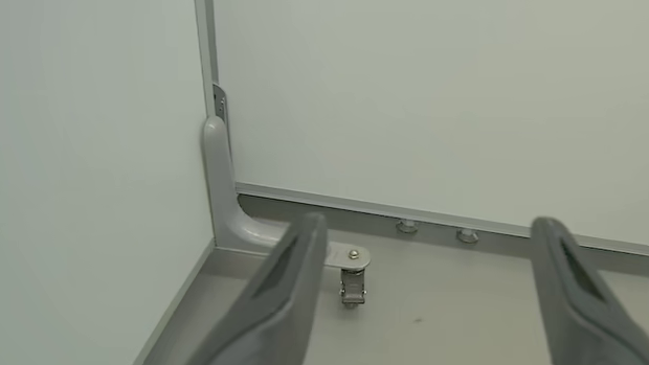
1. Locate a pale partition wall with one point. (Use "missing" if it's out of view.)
column 581, row 33
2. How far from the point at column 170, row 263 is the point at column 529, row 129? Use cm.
44.9
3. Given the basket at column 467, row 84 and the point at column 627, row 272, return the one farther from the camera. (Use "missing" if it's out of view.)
missing
